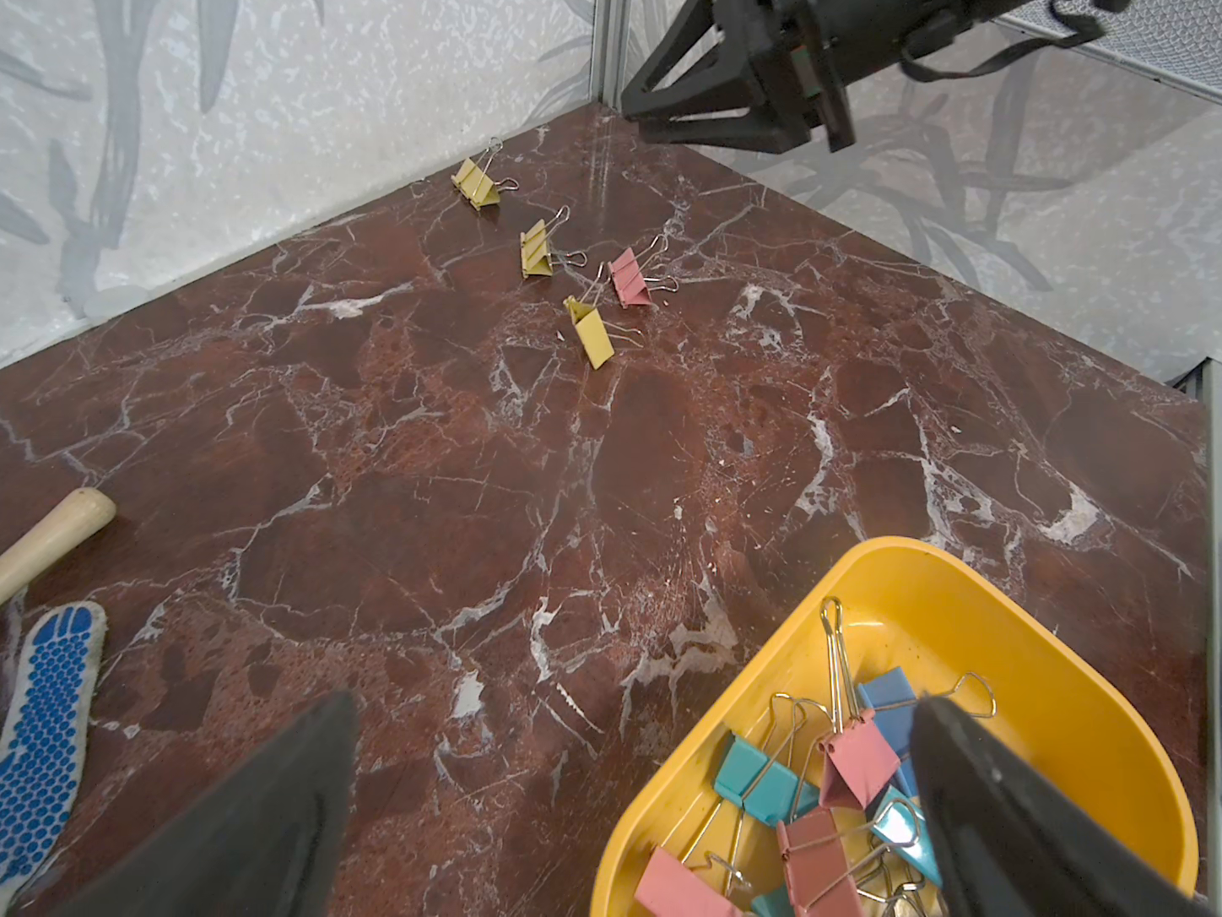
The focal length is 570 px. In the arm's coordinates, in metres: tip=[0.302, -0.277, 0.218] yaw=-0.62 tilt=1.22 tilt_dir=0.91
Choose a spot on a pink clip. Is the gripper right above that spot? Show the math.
Pink clip: pixel (628, 274)
Going straight down, the gripper lands at: (571, 876)
Error right in the picture: about 0.023 m
Error up in the picture: about 0.385 m
Picture right, in the arm's axes = (cos(yaw), sin(yaw)) = (cos(-0.62), sin(-0.62)) = (0.814, -0.581)
Picture up, in the arm's axes = (-sin(yaw), cos(yaw)) = (0.581, 0.814)
Move = error right * picture right + error up * picture up = 0.023 * (0.814, -0.581) + 0.385 * (0.581, 0.814) = (0.242, 0.300) m
Target = tip + move = (0.302, -0.277) + (0.242, 0.300) = (0.544, 0.023) m
Length of the move = sqrt(0.242^2 + 0.300^2) = 0.385 m
Lined up (within 0.02 m)? 0.385 >= 0.02, so no
